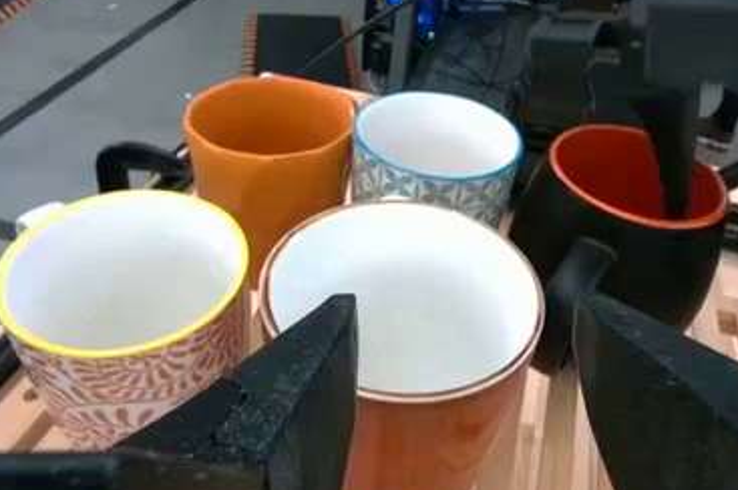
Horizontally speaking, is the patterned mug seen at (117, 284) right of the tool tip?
no
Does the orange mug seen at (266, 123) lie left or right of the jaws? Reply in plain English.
The side of the gripper that the orange mug seen at (266, 123) is on is the left.
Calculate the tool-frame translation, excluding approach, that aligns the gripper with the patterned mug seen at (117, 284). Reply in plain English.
The sideways and vertical offset from the gripper's axis to the patterned mug seen at (117, 284) is 0.114 m to the left and 0.048 m down.
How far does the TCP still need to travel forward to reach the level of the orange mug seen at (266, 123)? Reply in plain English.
To be level with the orange mug seen at (266, 123), the gripper must still advance 0.278 m.
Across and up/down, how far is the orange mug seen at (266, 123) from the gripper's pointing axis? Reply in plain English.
In the gripper frame, pointing the fingers straight at the orange mug seen at (266, 123) calls for a shift of 0.094 m to the left and 0.026 m down.
